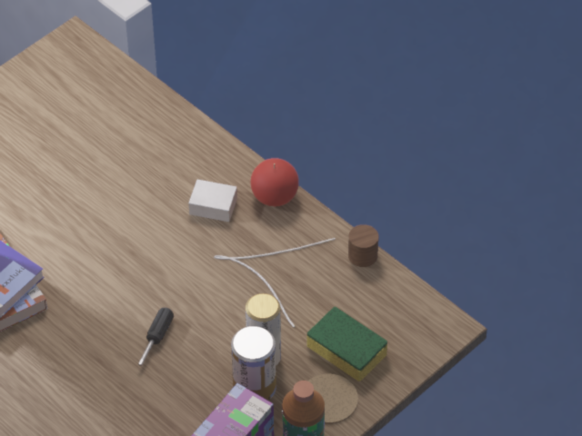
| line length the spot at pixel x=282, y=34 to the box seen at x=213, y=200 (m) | 1.65 |
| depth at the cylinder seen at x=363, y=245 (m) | 3.41 |
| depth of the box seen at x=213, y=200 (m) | 3.49 |
